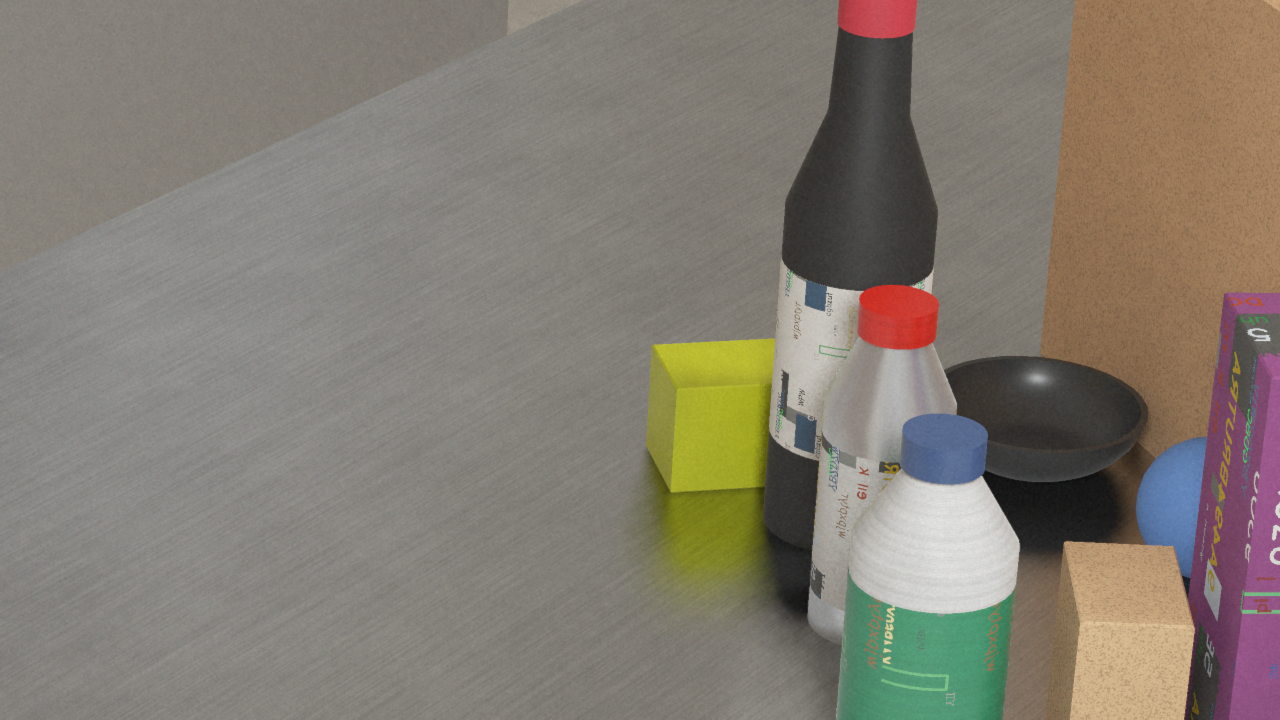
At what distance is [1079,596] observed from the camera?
60.78 inches

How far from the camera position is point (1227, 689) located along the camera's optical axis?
1.55m

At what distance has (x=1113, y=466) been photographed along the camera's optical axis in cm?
182.1

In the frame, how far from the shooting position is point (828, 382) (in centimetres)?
170.5

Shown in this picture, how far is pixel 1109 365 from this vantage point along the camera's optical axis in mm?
1860

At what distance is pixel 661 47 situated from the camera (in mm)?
2239

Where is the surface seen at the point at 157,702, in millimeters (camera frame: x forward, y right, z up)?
(1600, -177, -126)

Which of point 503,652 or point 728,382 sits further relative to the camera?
point 728,382

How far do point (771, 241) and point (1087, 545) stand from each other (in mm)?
466

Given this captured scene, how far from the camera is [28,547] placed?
5.595ft

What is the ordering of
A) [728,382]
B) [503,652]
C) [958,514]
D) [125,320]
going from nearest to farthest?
[958,514]
[503,652]
[728,382]
[125,320]

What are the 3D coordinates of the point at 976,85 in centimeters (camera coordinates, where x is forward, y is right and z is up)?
(221.3, 17.1, 14.0)

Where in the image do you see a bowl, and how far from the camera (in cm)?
(1047, 415), 184.7 cm

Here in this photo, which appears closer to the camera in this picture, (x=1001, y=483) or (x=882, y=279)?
(x=882, y=279)

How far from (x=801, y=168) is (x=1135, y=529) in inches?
8.33

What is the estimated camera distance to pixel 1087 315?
187.4 cm

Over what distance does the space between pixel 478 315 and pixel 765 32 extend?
39.7 centimetres

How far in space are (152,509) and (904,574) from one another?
1.196 feet
